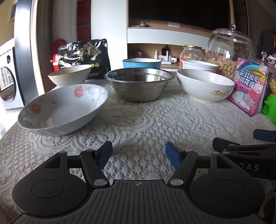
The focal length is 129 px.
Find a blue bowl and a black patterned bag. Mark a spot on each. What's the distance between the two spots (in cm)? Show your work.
Blue bowl: at (142, 63), depth ≈ 37.6 cm
Black patterned bag: at (86, 53), depth ≈ 44.0 cm
Gap across the image ≈ 23.2 cm
Depth gap = 44.0 − 37.6 = 6.4 cm
Distance = √(gap across the image² + depth gap²) = √(23.2² + 6.4²) = 24.1 cm
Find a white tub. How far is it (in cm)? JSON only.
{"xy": [199, 66], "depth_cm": 36.4}
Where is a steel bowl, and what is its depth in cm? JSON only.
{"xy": [139, 83], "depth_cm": 24.0}
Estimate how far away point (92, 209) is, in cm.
4.0
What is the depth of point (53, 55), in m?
1.061
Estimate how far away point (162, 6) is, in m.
1.281
